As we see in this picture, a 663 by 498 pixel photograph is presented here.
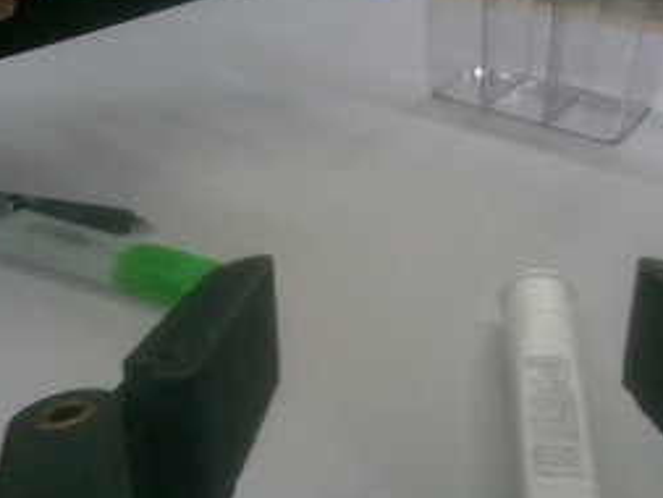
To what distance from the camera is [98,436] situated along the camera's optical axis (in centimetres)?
6.4

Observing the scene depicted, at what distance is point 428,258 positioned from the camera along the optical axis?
0.24 meters

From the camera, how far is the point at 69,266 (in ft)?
0.84

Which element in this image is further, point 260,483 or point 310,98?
point 310,98

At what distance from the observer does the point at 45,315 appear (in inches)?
9.78

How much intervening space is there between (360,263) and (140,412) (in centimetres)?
18.0

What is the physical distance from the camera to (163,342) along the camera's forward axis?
0.07 m

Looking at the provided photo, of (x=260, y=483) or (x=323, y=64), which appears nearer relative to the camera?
(x=260, y=483)

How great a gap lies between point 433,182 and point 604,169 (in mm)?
88

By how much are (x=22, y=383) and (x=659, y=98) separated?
362 millimetres

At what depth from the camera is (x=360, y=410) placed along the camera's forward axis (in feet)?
0.62

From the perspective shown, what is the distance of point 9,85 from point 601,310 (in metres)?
0.45

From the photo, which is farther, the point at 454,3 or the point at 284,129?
the point at 284,129

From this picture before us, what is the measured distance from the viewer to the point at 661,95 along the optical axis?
33.1 centimetres

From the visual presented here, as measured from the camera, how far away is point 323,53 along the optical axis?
44.5 cm

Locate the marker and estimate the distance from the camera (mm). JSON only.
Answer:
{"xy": [100, 260], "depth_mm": 251}

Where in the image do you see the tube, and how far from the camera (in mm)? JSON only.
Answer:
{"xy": [554, 425], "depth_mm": 148}

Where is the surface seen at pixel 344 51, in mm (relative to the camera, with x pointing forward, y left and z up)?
(444, -12, 153)

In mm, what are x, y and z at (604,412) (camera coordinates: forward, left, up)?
(172, -87, -52)
